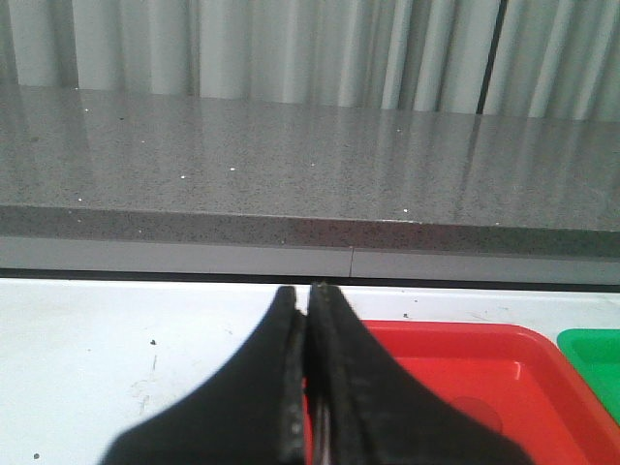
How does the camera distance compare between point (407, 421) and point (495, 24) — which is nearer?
point (407, 421)

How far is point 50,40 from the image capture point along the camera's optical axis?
1094 millimetres

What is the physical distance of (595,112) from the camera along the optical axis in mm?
1219

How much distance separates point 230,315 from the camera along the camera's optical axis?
54.0 centimetres

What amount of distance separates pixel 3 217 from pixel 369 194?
44.5 cm

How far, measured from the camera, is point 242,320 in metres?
0.533

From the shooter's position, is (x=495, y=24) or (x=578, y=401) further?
(x=495, y=24)

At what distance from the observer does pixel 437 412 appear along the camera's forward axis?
6.8 centimetres

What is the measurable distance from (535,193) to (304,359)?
67.9 cm

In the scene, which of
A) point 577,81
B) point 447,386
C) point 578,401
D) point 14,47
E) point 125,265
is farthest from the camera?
point 577,81

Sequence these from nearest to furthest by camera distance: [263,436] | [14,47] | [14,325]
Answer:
[263,436] < [14,325] < [14,47]

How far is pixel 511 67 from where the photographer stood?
1.146m

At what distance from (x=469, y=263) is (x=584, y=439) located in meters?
0.250

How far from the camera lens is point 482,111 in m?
1.195

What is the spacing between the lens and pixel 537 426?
422 millimetres

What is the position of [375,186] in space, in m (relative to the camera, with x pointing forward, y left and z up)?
(0.678, -0.092, 0.035)

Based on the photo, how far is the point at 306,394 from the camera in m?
0.108

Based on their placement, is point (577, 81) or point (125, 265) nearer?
point (125, 265)

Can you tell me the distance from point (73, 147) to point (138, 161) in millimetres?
119

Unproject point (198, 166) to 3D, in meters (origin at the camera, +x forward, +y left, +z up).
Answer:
(0.702, 0.166, 0.066)

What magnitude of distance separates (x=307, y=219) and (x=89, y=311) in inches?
10.40

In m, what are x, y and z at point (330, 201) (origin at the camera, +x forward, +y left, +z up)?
(0.615, -0.026, 0.012)

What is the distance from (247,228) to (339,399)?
49.9 centimetres
